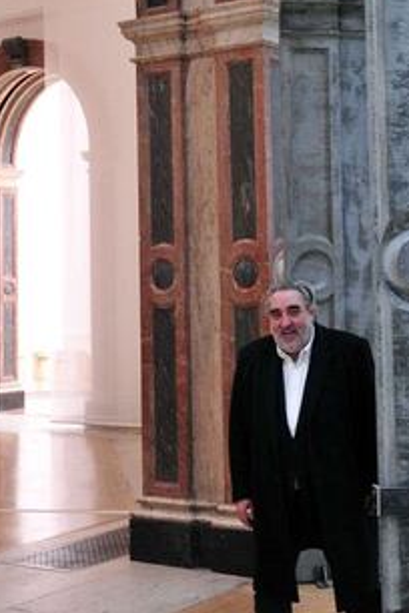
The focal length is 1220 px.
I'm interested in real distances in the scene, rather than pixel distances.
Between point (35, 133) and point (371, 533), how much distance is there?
15.5 meters

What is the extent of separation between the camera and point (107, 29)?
474 inches

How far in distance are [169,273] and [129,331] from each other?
5.11 m

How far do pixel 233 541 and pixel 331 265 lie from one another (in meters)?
1.62

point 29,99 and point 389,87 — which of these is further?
point 29,99

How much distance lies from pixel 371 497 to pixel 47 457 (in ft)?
22.1

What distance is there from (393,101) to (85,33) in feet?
29.0

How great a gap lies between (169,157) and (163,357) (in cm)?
112

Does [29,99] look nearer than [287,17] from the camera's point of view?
No

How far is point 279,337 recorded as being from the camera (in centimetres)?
428

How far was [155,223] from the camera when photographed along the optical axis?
22.6 feet

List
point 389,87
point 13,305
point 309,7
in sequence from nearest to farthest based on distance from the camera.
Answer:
point 389,87 → point 309,7 → point 13,305

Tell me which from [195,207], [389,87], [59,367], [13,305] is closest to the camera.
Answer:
[389,87]

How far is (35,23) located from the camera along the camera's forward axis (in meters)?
12.7

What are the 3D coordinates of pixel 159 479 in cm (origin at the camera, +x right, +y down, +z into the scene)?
(-25, 96, 693)

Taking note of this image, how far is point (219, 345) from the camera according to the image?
22.0 feet

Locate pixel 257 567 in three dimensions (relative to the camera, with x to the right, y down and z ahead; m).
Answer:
(0.19, 0.91, 4.37)

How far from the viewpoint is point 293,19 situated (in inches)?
224

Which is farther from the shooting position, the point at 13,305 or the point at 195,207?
the point at 13,305

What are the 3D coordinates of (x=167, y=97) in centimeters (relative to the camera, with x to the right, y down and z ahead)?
(-21, -118, 681)

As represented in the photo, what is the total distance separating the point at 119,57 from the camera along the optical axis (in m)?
11.9

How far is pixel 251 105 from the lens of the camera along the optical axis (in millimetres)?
6562

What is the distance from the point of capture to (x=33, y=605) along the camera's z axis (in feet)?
20.0
